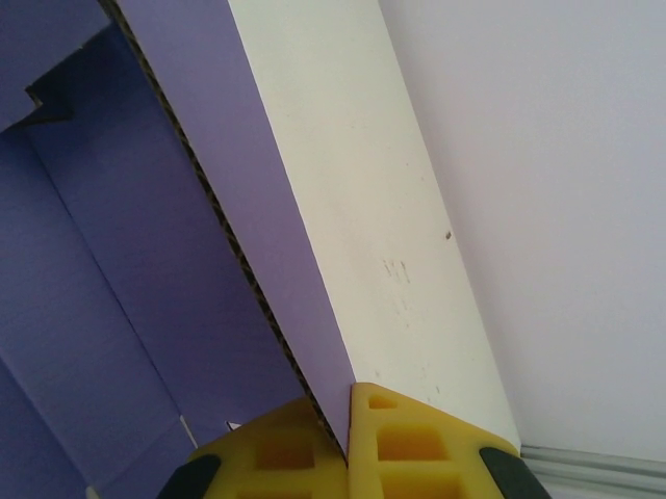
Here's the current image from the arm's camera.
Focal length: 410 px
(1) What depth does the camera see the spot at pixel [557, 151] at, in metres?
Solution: 0.368
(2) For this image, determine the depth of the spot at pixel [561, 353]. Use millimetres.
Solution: 454
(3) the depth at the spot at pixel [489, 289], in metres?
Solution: 0.468
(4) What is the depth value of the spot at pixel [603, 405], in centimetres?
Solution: 45.6
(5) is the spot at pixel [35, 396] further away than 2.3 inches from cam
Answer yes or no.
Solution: Yes.
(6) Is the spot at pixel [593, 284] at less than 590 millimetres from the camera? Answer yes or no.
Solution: Yes.
